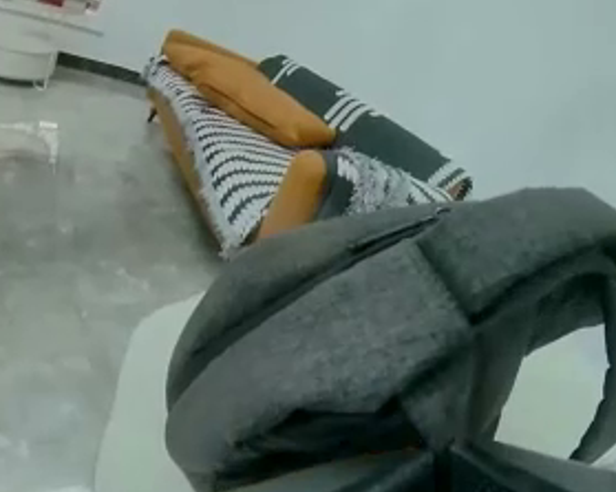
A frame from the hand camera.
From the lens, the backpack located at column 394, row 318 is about 0.105 m away.
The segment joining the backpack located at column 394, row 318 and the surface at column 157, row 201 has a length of 1.393 m.
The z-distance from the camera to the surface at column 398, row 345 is 0.101 m.
